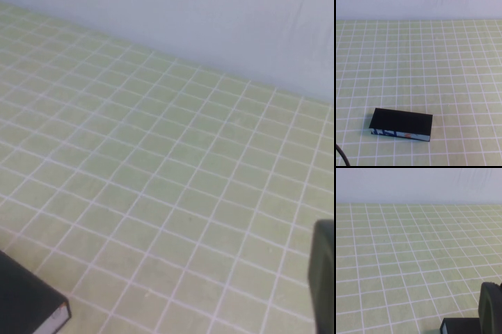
Which is the closer of the two, the case seen at (7,293) or pixel (256,193)? -> case seen at (7,293)
How far is pixel (185,210) from me, looking through this camera, in cm? -> 56.4
Pixel (212,247) or pixel (101,79): which one is nearer the camera? -> pixel (212,247)
How far does pixel (128,83) lie from the point of view of this shot, in cm? -> 78.5
From this vantage point, how far off is pixel (291,144), in cm? -> 68.7
what depth is pixel (8,190) at
Give it in cm. -> 57.2
Measure how far the case seen at (7,293) and pixel (291,144) are from each other. Give it in cm. -> 47.8
